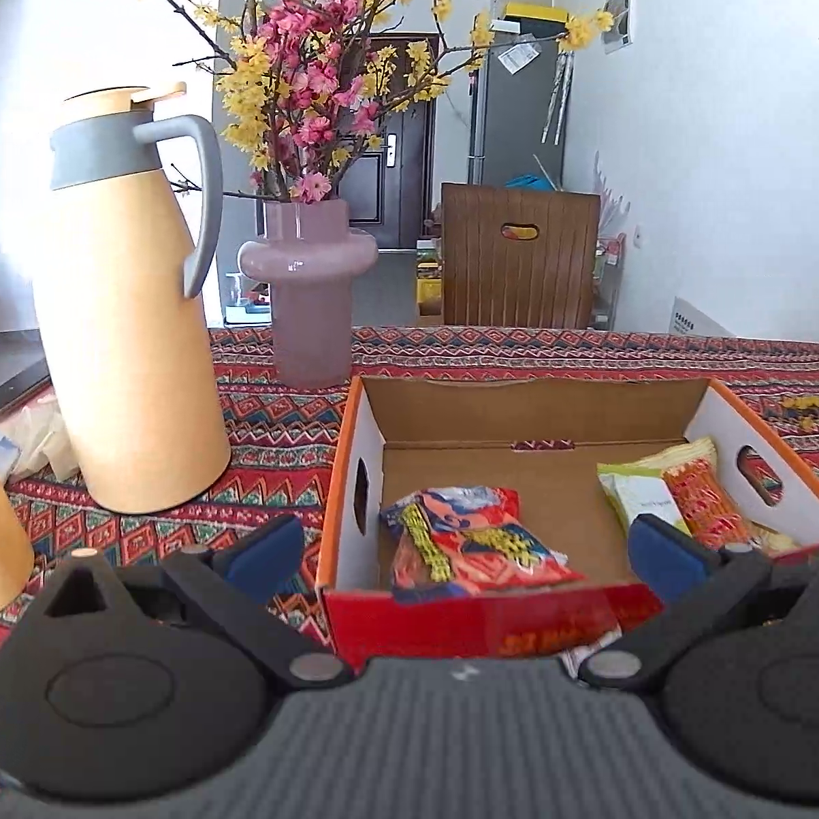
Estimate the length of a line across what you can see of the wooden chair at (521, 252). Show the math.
Actual size ≈ 39.2 cm
Edges: (439, 250), (595, 255)
Size in the image = √((595 - 439)² + (255 - 250)²) = 156 px
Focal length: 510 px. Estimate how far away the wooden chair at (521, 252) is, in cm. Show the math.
Depth = focal length × actual size / size in the image = 510 × 39.2 / 156 = 128.2 cm
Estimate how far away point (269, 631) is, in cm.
6.6
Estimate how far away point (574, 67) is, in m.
2.578
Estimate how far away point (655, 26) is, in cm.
152.8
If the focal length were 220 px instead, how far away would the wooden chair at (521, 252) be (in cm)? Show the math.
Depth = focal length × actual size / size in the image = 220 × 39.2 / 156 = 55.3 cm
